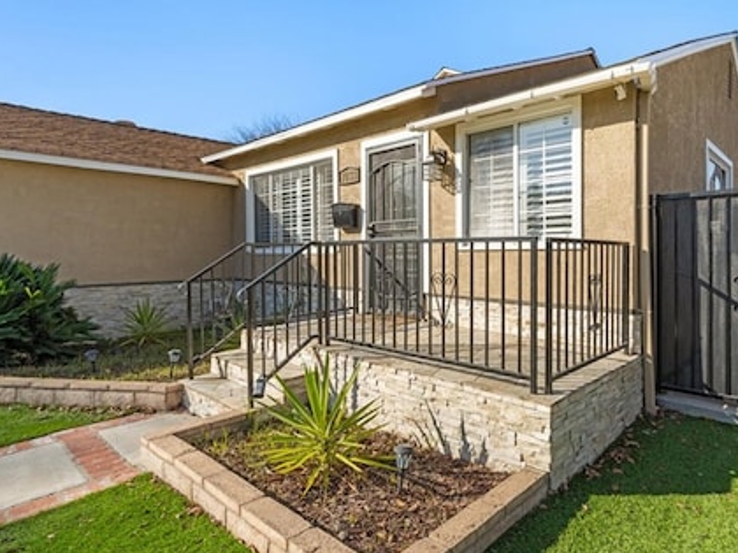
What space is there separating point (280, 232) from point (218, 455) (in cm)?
604

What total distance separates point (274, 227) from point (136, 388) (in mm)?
4677

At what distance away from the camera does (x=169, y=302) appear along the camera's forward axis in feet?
33.5

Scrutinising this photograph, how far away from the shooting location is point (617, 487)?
3.03 metres

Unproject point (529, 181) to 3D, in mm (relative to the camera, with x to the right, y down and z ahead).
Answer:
(1841, -1087, 5070)

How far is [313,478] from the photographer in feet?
10.3

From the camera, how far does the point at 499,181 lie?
17.6 ft

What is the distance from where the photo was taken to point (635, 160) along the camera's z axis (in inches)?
163

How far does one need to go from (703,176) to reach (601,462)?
4579mm

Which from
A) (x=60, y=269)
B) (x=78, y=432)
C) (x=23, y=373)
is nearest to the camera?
(x=78, y=432)

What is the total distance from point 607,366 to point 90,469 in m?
4.20

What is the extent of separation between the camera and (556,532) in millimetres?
2637

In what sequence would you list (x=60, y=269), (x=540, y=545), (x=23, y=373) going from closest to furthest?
(x=540, y=545), (x=23, y=373), (x=60, y=269)

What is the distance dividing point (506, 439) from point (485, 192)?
3216mm

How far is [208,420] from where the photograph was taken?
4187 millimetres

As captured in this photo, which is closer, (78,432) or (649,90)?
(649,90)

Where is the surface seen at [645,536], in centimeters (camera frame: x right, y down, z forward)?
(157, 147, 249)

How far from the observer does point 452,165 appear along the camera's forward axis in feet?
19.0

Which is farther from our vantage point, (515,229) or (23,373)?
(23,373)

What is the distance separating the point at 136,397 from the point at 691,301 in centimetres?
568

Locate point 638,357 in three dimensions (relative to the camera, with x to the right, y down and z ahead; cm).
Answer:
(253, 75, 407)

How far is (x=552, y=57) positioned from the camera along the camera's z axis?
6.78 metres

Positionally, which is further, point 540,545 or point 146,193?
point 146,193
